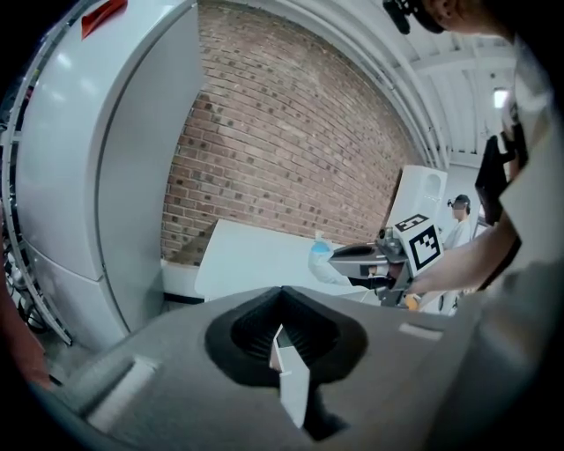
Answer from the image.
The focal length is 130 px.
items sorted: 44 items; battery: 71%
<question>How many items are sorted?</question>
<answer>44 items have been sorted.</answer>
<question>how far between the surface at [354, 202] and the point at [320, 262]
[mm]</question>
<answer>They're about 1215 mm apart.</answer>
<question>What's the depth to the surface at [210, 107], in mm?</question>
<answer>570 mm, roughly.</answer>
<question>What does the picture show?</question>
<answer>A fisheye view from a gripper shows a room with a brick wall, a large pale fridge-like cabinet, a white table, people on the right and a cube with a black-and-white marker.</answer>
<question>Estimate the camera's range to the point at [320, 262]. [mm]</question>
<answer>About 198 mm from the camera.</answer>
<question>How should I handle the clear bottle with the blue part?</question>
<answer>Grip it gently around the middle and keep it upright so it doesn't tip or get crushed.</answer>
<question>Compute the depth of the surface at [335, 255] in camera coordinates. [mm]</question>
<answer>The surface at [335, 255] sits about 213 mm away.</answer>
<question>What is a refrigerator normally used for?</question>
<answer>Keeping food and drinks cold.</answer>
